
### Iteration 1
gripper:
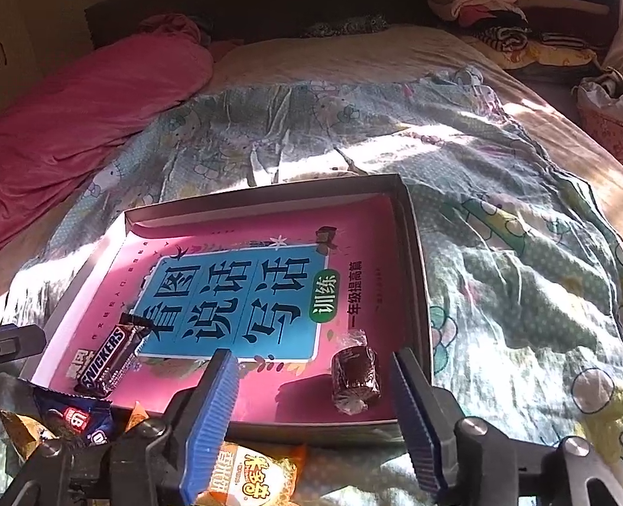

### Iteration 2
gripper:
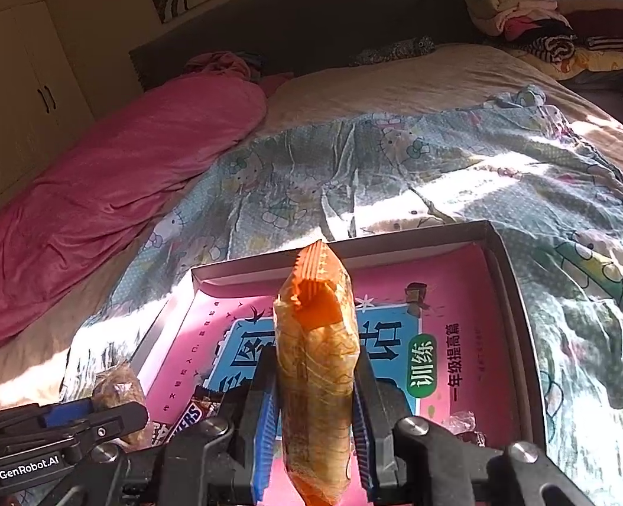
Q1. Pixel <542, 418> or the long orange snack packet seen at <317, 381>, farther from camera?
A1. Pixel <542, 418> is further.

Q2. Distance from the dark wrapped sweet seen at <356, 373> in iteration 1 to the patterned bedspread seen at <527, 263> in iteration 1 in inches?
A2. Roughly 6.5 in in a straight line.

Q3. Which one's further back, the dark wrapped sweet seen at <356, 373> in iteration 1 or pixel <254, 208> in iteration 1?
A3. Pixel <254, 208> in iteration 1 is farther.

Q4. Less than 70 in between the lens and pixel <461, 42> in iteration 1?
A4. Yes.

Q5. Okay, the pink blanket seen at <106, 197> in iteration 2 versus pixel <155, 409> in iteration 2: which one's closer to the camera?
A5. Looks like pixel <155, 409> in iteration 2.

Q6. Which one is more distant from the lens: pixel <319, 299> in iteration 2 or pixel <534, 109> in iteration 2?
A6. Farther: pixel <534, 109> in iteration 2

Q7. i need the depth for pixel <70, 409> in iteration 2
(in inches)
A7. Pixel <70, 409> in iteration 2 sits about 7.8 in away.

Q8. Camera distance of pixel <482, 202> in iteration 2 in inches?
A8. I'd say 14.1 in.

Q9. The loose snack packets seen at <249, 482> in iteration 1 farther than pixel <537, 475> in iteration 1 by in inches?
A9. By about 3.3 in.

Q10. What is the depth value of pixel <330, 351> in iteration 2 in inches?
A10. That's 3.6 in.

